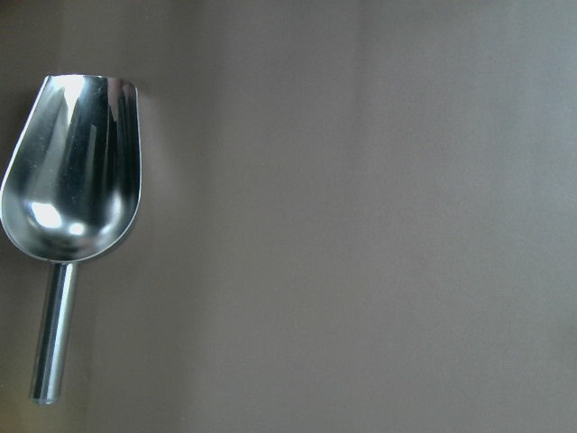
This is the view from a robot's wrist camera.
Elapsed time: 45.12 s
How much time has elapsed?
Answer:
45.12 s
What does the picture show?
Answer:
A shiny metal scoop with a straight handle lies at the left of a plain, greyish surface that is otherwise mostly empty.
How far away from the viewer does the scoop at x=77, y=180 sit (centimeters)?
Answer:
31.3 centimetres, roughly.
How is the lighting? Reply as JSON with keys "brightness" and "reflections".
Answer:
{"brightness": "dim", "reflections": "bright highlights on the metal"}
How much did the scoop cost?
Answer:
The photo doesn't show what the scoop cost, so I can't tell.
